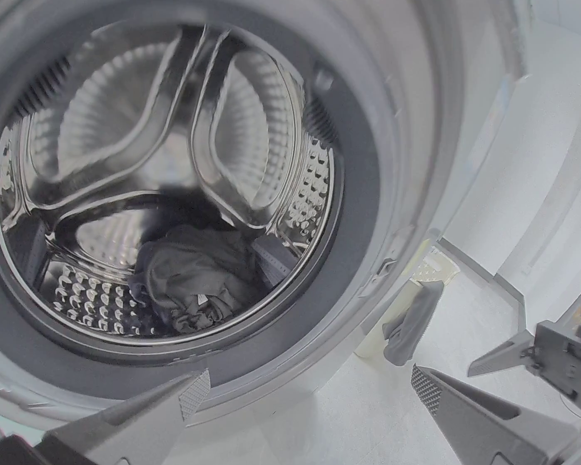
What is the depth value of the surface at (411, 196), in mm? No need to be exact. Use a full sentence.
Seen from the camera, the surface at (411, 196) lies at a depth of 174 millimetres.

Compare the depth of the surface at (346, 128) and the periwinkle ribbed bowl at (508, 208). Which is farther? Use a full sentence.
I don't see any periwinkle ribbed bowl in this image.

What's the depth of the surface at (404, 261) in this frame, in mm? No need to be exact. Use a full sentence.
The surface at (404, 261) lies at roughly 234 millimetres from the camera.

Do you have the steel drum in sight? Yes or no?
yes

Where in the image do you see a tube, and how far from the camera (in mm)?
The camera can't see the tube from here.

